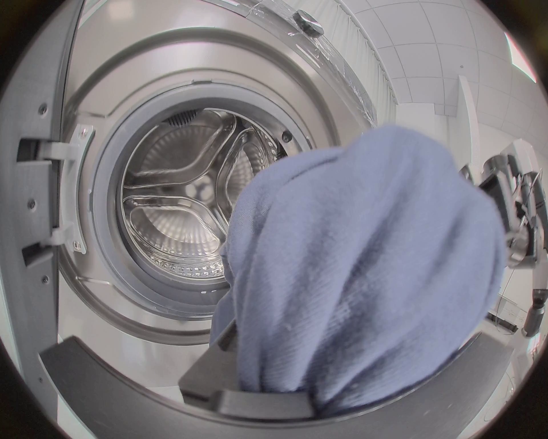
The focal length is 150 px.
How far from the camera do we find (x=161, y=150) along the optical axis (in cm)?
32.5

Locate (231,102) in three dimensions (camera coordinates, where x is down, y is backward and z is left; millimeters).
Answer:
(-136, -142, 49)

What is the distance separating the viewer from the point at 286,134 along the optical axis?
0.663ft

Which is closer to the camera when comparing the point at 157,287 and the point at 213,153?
the point at 157,287

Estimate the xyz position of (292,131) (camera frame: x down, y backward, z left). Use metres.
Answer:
(-0.124, -0.189, -0.027)

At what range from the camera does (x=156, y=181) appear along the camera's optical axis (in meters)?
0.338

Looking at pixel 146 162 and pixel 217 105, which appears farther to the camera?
pixel 146 162

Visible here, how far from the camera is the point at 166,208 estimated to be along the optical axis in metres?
0.375

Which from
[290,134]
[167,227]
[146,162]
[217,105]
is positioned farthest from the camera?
[167,227]

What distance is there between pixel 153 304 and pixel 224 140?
0.438 meters

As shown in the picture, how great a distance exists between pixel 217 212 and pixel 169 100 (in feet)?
1.240

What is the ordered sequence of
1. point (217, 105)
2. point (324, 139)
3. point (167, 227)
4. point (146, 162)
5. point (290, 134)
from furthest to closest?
point (167, 227) > point (146, 162) > point (324, 139) > point (290, 134) > point (217, 105)

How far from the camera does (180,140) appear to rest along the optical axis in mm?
346

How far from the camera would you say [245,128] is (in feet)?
1.411

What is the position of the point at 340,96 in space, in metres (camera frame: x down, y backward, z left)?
(-0.227, -0.210, -0.124)

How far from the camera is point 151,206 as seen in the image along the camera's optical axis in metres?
0.350

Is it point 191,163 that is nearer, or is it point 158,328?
point 158,328

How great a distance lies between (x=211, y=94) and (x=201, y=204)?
13.64 inches

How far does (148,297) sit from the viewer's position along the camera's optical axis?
143mm

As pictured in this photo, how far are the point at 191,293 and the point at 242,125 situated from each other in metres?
0.474

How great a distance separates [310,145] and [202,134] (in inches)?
13.40

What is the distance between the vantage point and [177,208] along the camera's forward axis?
1.290 feet

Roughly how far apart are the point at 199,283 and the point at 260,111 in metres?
0.297
